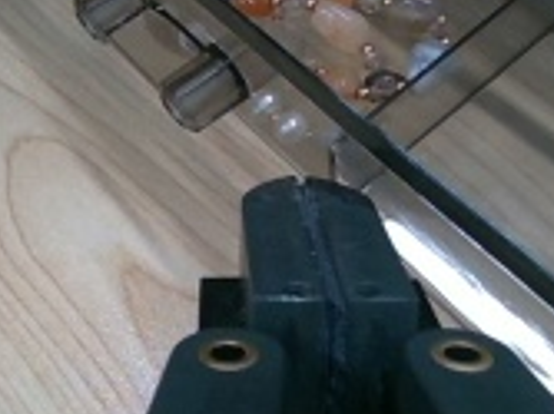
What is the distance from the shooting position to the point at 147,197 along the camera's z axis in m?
0.147

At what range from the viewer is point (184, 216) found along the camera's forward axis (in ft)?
0.473

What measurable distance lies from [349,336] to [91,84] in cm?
10.7

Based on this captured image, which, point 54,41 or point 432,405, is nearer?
point 432,405

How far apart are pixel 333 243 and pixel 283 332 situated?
0.61 inches

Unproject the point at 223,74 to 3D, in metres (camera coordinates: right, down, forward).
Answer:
(-0.008, -0.020, 0.107)

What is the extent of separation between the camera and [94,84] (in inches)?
6.43

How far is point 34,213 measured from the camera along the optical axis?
0.478ft

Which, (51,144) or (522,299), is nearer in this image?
(522,299)

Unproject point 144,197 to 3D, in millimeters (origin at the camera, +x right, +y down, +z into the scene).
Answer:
(-27, -2, 147)

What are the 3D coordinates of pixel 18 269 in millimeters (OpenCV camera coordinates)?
(-51, 12, 139)

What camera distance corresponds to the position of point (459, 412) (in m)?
0.064

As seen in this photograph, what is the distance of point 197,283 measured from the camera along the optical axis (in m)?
0.137

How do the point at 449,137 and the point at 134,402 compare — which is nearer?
the point at 134,402

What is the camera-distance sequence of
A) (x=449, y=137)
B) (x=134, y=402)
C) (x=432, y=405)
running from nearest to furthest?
(x=432, y=405), (x=134, y=402), (x=449, y=137)

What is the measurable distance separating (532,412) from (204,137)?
0.103 meters

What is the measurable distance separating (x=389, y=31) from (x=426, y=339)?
64 mm

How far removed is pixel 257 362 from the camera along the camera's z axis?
72 mm

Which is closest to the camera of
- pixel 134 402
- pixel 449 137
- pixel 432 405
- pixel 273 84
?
pixel 432 405

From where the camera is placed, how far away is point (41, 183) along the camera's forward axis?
0.150m

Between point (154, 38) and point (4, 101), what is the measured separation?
6.5 cm

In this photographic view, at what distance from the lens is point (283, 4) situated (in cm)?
12.2

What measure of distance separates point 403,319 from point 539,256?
0.069 meters
